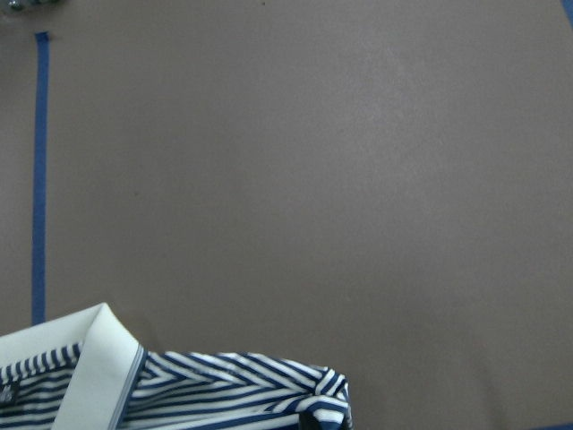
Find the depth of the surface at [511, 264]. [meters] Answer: 0.247 metres
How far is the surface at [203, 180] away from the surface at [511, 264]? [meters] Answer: 0.204 metres
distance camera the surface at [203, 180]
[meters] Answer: 0.289 metres
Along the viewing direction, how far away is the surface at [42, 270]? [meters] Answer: 0.286 metres
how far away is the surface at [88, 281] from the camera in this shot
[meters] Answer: 0.279 metres
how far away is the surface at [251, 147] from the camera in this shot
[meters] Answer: 0.292 metres
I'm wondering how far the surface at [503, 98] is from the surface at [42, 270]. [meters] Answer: 0.336 metres
